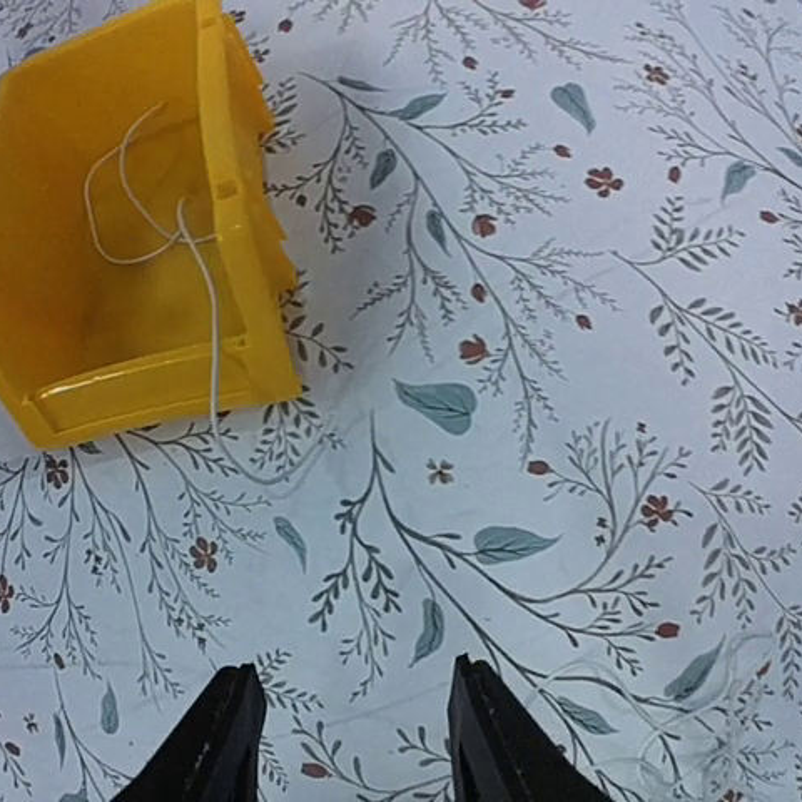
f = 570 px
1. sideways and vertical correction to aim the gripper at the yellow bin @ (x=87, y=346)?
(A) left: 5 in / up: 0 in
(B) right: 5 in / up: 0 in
A
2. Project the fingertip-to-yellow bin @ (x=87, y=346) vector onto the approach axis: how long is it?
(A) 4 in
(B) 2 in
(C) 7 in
C
